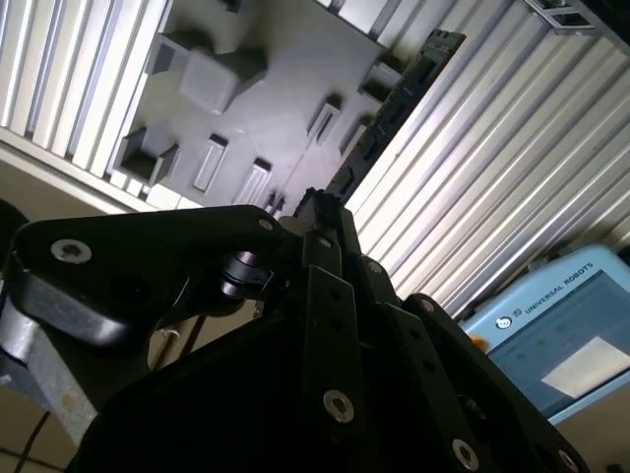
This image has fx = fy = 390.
> What is the distance between the camera and the spot at pixel column 50, row 176?
about 40.2 centimeters
> closer one? the spot at pixel column 362, row 125 / the spot at pixel column 507, row 350
the spot at pixel column 362, row 125
> Is the spot at pixel column 313, row 80 out past 25 centimeters from the camera? Write 1 for yes and 0 for no.
1
> Tell me the distance from the viewpoint to the spot at pixel column 563, row 201.
about 39.7 centimeters
> Guess how far the spot at pixel column 621, row 159 is from the lens.
about 37.5 centimeters
> How much distance separates the camera from the spot at pixel column 308, row 30?
about 32.6 centimeters
> The spot at pixel column 507, row 350 and the spot at pixel column 621, row 159: distance?
about 23.0 centimeters
